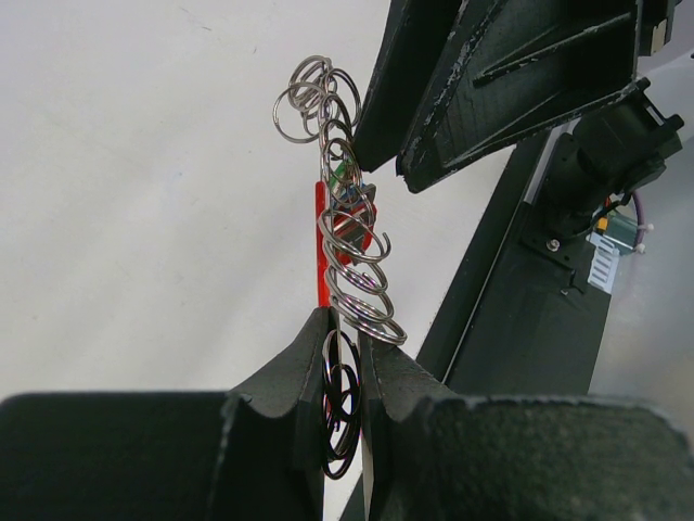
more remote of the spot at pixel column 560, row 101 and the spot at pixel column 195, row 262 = The spot at pixel column 195, row 262.
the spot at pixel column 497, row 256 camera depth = 18 in.
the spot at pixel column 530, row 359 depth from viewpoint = 16 in.
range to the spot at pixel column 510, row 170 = 21 in.
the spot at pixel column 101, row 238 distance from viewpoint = 15 in.
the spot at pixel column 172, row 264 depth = 15 in.
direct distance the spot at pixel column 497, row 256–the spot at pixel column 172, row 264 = 13 in.
